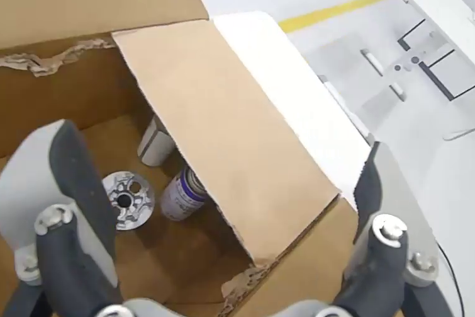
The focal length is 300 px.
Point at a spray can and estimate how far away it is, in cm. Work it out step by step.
Pixel: (185, 195)
Edge pixels: (169, 183), (195, 210)
Size in the image = sqrt((195 - 169)**2 + (210 - 183)**2) = 37 px
Actual size ~ 4.0 cm
Distance from the camera = focal length * actual size / size in the image = 300 * 4.0 / 37 = 32.4 cm
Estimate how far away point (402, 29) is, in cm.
296.2
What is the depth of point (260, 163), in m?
0.276
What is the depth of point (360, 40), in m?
2.387
